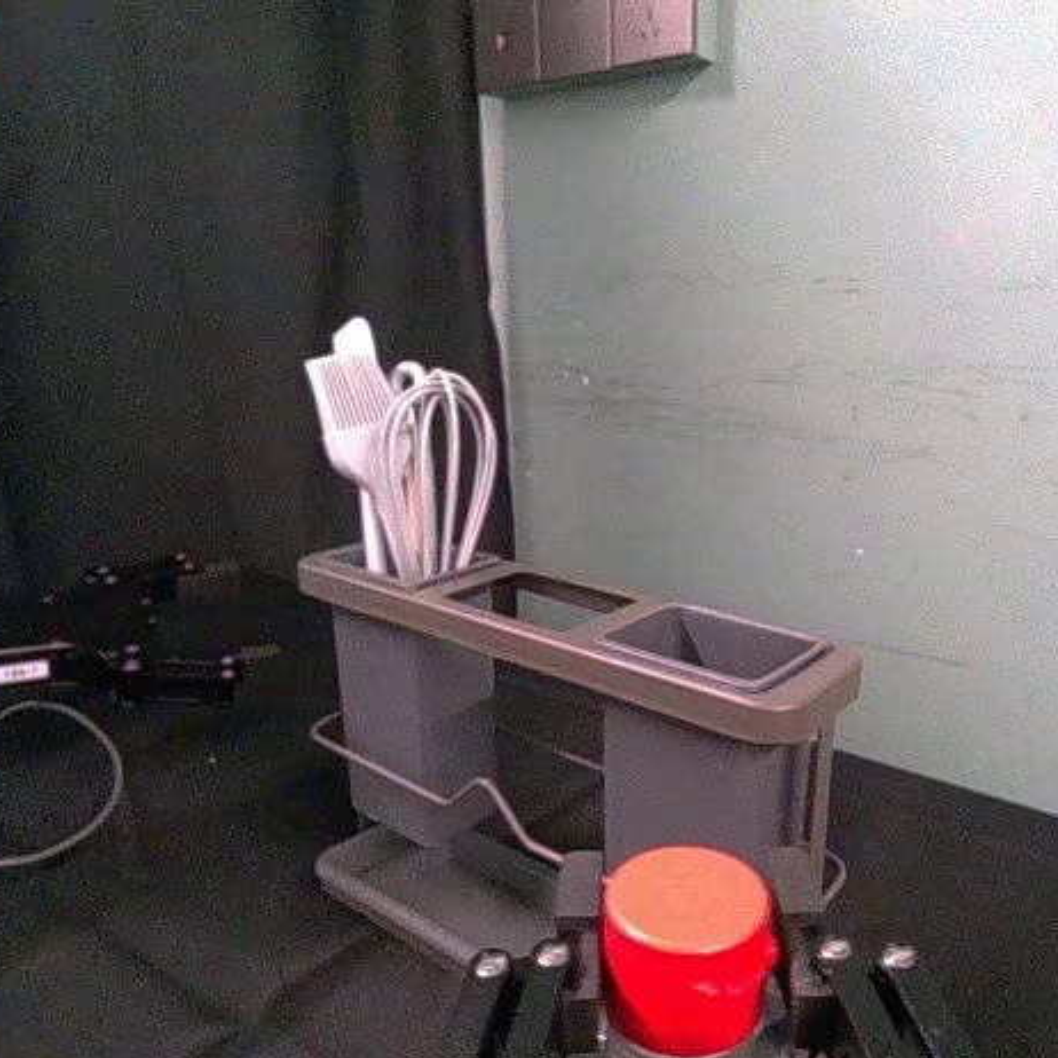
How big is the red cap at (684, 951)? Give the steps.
Real size ≈ 2.6 cm
Endpoints: (605, 951), (777, 951)
Size in the image = 777 - 605 = 172 px
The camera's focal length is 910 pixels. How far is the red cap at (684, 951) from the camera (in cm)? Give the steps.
Distance from the camera = focal length · real size / size in the image = 910 · 2.6 / 172 = 13.8 cm
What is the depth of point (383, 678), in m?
0.375
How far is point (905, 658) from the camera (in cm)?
83.0
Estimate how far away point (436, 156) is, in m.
0.924
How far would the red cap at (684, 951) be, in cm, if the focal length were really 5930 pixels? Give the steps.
Distance from the camera = focal length · real size / size in the image = 5930 · 2.6 / 172 = 89.6 cm
